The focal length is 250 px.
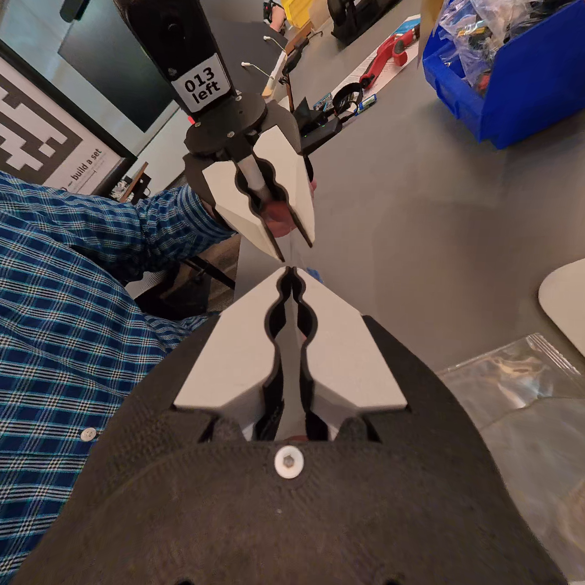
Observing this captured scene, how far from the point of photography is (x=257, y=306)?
3.90 inches

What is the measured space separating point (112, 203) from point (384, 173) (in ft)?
1.39

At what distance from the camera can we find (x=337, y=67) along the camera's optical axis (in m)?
0.76

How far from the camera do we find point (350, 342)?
8.3 centimetres

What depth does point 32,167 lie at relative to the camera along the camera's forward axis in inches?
19.80

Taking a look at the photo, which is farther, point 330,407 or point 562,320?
point 562,320

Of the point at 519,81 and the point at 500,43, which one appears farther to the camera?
the point at 500,43

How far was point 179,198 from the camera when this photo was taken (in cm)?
34.9

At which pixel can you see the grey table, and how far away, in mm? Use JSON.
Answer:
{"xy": [411, 221], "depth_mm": 291}

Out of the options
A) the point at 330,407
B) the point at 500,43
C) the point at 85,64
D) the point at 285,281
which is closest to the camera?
the point at 330,407

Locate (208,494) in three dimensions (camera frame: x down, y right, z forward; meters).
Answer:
(0.037, -0.015, 0.045)

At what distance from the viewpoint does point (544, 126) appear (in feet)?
0.80

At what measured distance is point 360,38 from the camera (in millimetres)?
774

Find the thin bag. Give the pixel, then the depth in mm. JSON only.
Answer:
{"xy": [511, 396], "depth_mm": 169}

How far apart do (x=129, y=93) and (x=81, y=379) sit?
4.05m

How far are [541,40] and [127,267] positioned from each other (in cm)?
52.5

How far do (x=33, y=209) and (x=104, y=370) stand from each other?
21.3 cm

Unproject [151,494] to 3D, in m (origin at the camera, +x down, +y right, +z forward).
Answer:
(0.037, -0.026, 0.045)

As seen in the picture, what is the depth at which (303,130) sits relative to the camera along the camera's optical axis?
0.63m
